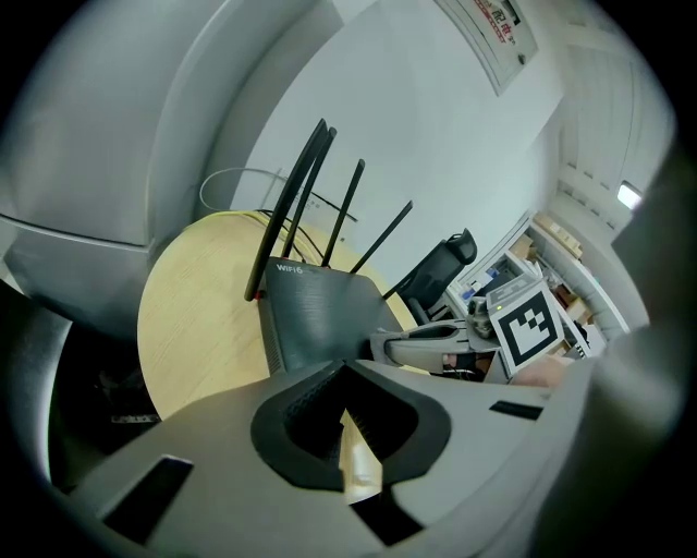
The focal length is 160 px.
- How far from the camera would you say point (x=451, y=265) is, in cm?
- Its depth is about 112.7 centimeters.
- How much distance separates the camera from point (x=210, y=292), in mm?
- The depth is 172 millimeters.
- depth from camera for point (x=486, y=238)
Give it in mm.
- Estimated at 1253 millimeters.
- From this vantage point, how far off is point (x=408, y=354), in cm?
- About 17.7 centimeters.
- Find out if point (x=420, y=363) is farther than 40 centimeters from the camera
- no
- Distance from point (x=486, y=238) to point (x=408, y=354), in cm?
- Close to 170.3 centimeters.
